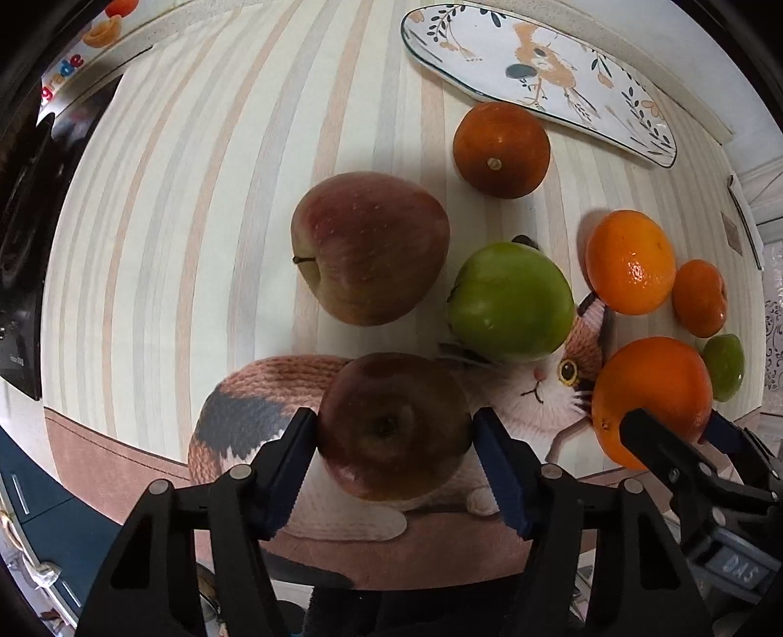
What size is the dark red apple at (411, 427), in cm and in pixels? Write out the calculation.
Actual size ≈ 5.8 cm
Opposite edges: (317, 427), (471, 427)
Size in the image = 471 - 317 = 154 px
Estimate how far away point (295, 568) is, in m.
0.143
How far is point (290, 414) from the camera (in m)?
0.149
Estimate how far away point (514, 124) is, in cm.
10.9
